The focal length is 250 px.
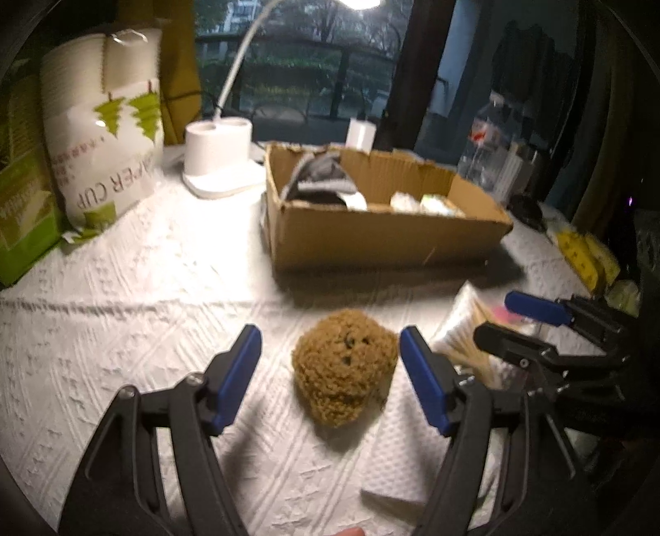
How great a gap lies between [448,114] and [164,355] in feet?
7.991

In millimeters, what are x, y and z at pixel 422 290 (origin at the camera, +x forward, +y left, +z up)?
(217, -86, -22)

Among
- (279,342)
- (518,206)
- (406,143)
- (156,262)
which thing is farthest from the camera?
(406,143)

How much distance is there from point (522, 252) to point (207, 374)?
43.6 centimetres

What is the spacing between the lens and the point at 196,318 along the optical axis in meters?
0.154

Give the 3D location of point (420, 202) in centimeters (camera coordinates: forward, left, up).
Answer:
(32.4, -12.8, 8.7)

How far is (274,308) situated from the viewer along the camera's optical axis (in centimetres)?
17.5

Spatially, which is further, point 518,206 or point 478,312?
point 518,206

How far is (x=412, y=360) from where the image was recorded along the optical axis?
3.91 inches

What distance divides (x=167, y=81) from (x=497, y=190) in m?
0.701

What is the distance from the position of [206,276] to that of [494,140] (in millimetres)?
533

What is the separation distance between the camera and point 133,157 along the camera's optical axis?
18.3 centimetres

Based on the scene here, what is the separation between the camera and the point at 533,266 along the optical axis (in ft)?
0.966

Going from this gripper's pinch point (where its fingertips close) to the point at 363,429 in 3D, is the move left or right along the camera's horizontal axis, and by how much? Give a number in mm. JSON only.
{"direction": "right", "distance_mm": 21}

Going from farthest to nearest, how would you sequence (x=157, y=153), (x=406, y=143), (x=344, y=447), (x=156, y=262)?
(x=406, y=143) → (x=157, y=153) → (x=156, y=262) → (x=344, y=447)

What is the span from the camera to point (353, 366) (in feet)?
0.404

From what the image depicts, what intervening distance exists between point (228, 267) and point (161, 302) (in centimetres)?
6.1

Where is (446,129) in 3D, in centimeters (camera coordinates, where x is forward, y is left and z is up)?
(179.9, -103.3, 119.4)

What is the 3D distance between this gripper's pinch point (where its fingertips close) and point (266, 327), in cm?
5.2

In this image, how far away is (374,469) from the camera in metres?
0.104

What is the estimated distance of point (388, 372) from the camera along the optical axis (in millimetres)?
134

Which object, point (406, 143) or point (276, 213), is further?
point (406, 143)

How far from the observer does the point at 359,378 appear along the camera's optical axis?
0.121m

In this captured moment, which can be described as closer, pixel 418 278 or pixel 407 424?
pixel 407 424

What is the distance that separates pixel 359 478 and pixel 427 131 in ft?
7.561

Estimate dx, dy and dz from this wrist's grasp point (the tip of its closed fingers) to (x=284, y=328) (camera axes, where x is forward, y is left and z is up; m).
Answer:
(0.034, 0.029, -0.007)

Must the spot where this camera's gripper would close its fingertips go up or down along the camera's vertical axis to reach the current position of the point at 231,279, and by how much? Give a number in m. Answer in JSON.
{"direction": "up", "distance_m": 0.024}
